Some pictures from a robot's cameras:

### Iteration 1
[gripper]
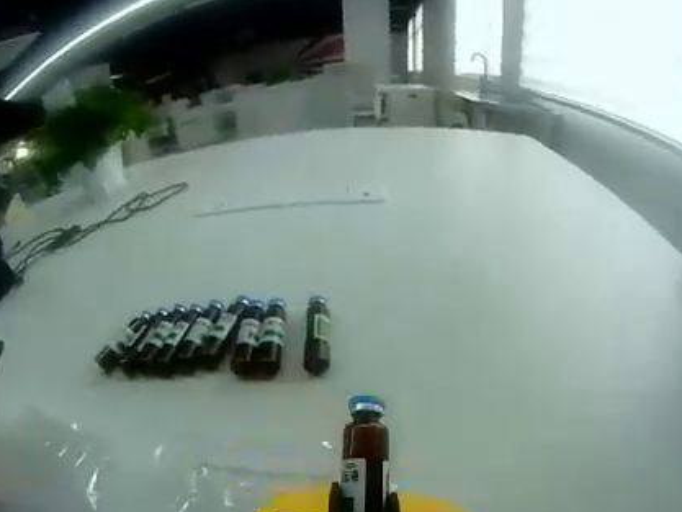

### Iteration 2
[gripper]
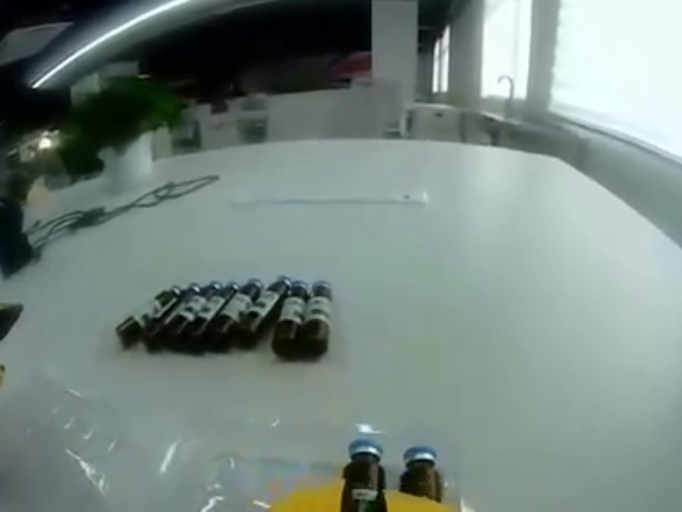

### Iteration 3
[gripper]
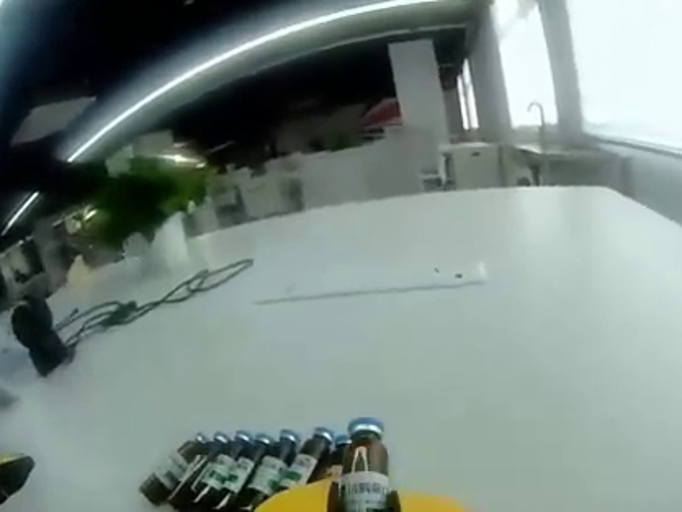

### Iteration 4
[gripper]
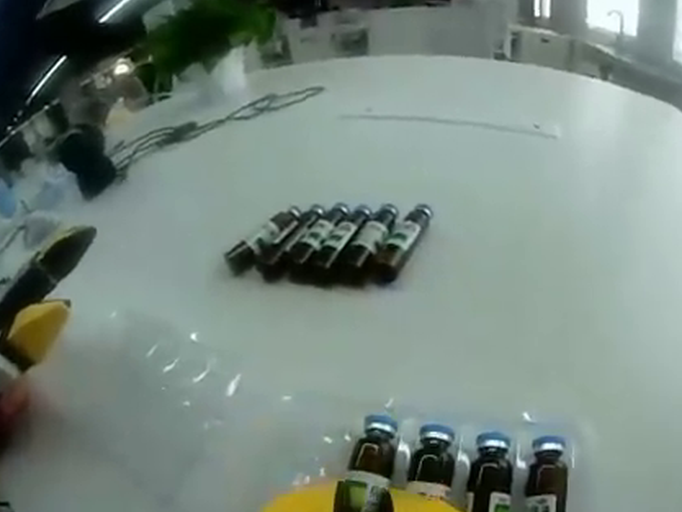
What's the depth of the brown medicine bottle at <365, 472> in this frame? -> 10.4 centimetres
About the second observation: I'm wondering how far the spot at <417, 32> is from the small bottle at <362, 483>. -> 541.3 centimetres
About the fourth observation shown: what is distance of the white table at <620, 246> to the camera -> 19.9 centimetres
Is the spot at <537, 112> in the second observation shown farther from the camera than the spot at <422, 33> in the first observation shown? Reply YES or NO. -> NO
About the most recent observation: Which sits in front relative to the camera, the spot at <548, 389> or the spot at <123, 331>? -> The spot at <548, 389>
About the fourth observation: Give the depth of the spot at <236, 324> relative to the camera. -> 20.6 centimetres
